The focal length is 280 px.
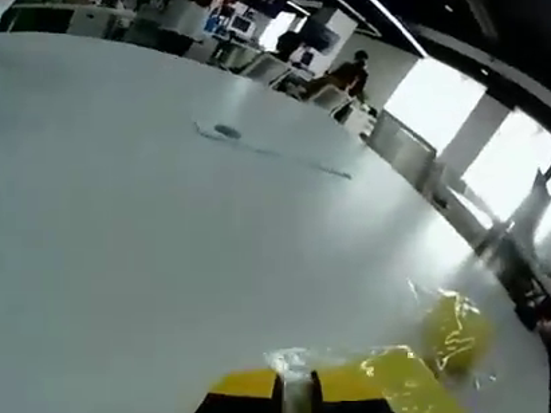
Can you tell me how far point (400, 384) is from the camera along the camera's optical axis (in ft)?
0.340

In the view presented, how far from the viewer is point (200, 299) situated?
152mm

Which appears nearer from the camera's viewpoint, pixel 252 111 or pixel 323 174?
pixel 323 174

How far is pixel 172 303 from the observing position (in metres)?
0.141

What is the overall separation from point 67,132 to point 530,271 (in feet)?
3.275

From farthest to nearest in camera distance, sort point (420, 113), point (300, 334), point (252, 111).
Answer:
point (420, 113) → point (252, 111) → point (300, 334)

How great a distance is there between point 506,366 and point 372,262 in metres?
0.273

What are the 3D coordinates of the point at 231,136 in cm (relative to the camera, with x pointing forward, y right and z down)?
(38.0, -6.1, -9.7)

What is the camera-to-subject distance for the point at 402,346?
0.199 m

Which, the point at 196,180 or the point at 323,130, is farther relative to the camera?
the point at 323,130

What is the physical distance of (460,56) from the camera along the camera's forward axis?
3617 mm

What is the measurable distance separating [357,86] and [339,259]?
10.631ft

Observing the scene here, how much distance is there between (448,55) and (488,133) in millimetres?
1623

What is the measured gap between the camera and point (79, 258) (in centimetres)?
13.0

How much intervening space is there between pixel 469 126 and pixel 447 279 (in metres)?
4.722

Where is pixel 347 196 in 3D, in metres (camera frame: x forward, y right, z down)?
(0.417, 0.108, -0.016)

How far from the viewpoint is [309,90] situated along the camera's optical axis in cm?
277.7

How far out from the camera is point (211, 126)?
1.228 feet

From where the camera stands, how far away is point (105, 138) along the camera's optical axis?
0.758 feet

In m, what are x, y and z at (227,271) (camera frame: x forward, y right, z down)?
(0.181, -0.032, 0.042)

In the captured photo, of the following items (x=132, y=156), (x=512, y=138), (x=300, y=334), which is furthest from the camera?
(x=512, y=138)

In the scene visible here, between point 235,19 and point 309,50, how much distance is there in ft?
3.332

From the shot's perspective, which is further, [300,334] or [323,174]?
[323,174]
